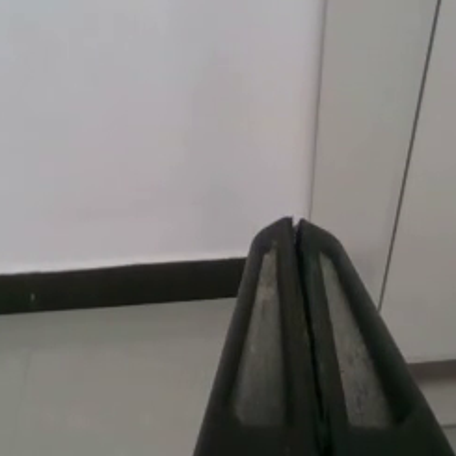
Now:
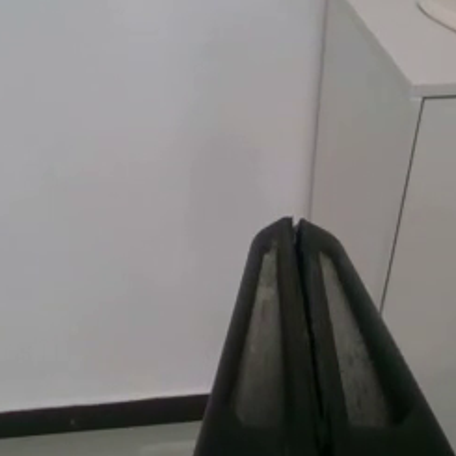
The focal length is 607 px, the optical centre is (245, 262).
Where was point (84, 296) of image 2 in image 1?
[38, 102]
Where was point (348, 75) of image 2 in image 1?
out of view
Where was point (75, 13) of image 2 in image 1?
out of view
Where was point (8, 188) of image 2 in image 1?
out of view
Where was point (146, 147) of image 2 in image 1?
out of view
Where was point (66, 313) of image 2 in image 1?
[15, 128]
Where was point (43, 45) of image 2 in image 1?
out of view
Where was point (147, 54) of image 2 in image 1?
out of view
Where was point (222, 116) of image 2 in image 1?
out of view
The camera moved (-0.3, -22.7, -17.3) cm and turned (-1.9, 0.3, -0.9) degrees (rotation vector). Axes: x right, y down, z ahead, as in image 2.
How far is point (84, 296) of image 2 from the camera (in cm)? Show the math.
Same point in image 1: (38, 102)
Lens distortion: small
Corrected for the turn = (38, 102) rotated by (1.9, -0.3, 0.9) degrees = (35, 77)
Shift in y = 77 - 296 = -219 px
Pixels from centre = 77 - 262 = -185 px
Depth = (focal length * move down - pixels from centre * move ahead) / shift = (607 * (-22.7) - (-185) * (-17.3)) / (-219) = (-13778.9 - 3200.5) / (-219) = -16979.4 / (-219) = 77.5 cm
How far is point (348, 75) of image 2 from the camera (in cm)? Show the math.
Same point in image 1: out of view, so can't triangulate
Estimated depth ~ 51.9 cm
